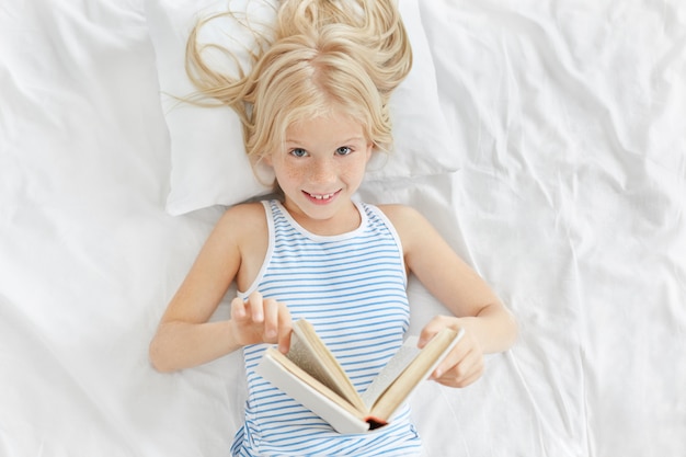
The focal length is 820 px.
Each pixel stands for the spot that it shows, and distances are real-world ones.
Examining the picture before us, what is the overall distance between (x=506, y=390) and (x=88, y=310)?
72cm

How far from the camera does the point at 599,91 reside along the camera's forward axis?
161cm

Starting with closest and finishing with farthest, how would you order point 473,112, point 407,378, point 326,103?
point 407,378 → point 326,103 → point 473,112

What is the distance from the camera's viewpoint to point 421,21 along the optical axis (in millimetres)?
1604

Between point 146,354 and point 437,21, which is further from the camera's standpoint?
point 437,21

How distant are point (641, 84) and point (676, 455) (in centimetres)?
70

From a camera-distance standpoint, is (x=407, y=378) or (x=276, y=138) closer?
(x=407, y=378)

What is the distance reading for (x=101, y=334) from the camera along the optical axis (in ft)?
4.50

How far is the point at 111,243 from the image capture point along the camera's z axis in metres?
1.44

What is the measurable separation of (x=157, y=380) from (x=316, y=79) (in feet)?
1.83

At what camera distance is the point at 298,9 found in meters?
1.38

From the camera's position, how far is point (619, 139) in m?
1.58

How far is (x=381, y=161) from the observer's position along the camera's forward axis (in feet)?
4.92

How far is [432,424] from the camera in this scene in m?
1.36

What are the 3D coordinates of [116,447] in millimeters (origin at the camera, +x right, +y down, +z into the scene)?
(-359, 347, 1304)

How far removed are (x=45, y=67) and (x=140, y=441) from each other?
726 millimetres

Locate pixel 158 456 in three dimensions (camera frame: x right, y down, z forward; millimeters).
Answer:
(-292, 361, 1302)

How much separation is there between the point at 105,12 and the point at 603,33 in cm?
97

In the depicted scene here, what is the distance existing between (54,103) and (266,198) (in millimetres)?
429

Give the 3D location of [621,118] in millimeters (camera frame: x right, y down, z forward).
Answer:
(540, -212, 1594)

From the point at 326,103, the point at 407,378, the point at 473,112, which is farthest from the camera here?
the point at 473,112

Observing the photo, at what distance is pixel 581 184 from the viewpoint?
5.11ft
